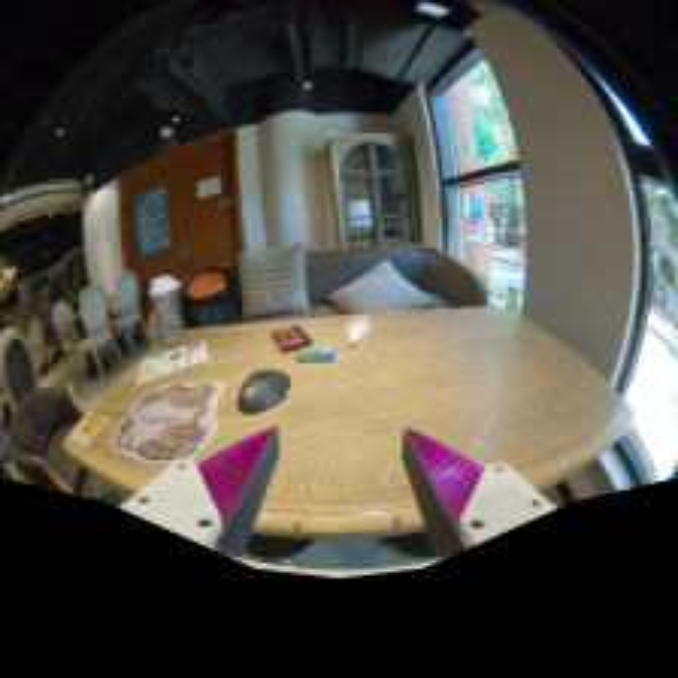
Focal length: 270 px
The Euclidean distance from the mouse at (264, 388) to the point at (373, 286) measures 1179 millimeters.
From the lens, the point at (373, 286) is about 1507 millimeters away.
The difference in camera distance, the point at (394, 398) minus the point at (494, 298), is -1297 millimeters.
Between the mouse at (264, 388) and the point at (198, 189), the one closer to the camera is the mouse at (264, 388).
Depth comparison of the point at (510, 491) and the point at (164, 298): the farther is the point at (164, 298).
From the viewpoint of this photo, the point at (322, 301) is 1683 millimeters away.
